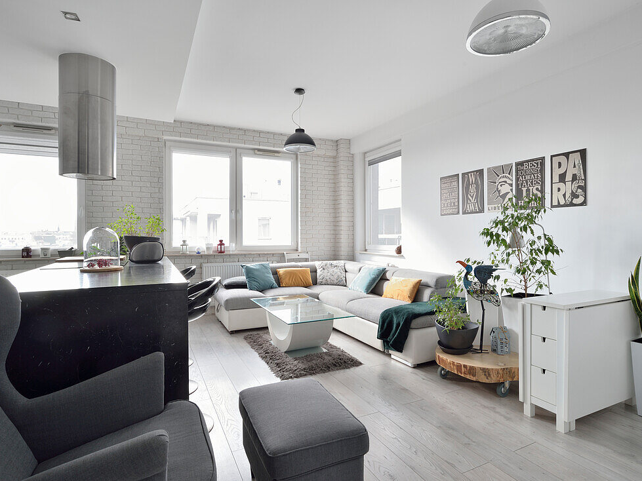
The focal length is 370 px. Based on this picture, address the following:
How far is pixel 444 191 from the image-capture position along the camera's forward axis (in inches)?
181

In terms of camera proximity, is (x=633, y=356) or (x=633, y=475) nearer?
(x=633, y=475)

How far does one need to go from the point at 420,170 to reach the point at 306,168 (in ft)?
7.39

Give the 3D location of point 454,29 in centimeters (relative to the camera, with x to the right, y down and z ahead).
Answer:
(111, -176, 305)

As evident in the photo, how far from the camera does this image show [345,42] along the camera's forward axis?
3295mm

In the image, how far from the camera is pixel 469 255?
421cm

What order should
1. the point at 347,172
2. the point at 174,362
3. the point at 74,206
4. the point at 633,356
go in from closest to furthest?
the point at 174,362 → the point at 633,356 → the point at 74,206 → the point at 347,172

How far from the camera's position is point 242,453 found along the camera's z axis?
2105mm

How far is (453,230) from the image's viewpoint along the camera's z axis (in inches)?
176

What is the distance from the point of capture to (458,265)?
14.4 ft

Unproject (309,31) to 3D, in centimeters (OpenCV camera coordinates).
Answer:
(-10, -176, 312)

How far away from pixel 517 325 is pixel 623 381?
2.48 feet

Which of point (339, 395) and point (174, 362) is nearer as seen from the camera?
point (174, 362)

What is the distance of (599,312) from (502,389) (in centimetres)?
87

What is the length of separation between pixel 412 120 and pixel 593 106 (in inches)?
93.3

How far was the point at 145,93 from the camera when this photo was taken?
3.68 meters

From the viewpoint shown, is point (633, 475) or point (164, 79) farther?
point (164, 79)

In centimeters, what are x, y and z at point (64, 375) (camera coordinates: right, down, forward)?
(-94, 50, 138)

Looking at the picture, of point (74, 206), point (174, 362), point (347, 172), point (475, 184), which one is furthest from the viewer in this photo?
point (347, 172)

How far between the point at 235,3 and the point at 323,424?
286 centimetres

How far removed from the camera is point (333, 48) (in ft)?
11.1

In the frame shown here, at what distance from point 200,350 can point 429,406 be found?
7.97ft

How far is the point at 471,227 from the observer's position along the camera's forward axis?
4.21 meters
